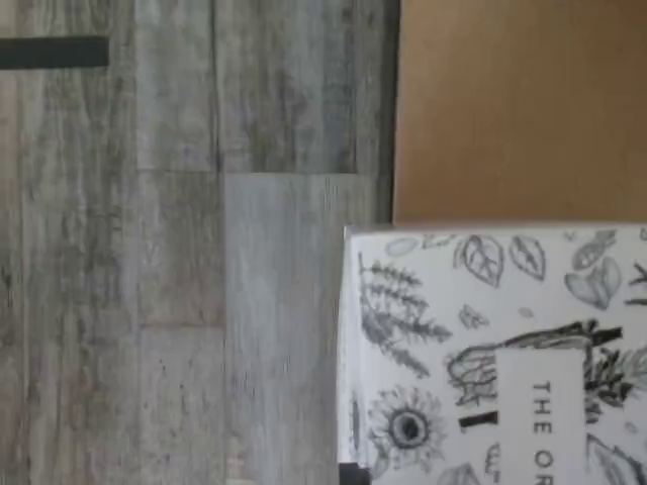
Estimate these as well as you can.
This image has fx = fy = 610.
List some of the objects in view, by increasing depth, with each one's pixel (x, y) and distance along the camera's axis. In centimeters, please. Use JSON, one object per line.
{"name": "brown cardboard box", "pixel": [509, 109], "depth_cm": 30.5}
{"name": "black strip", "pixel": [67, 52], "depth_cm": 37.2}

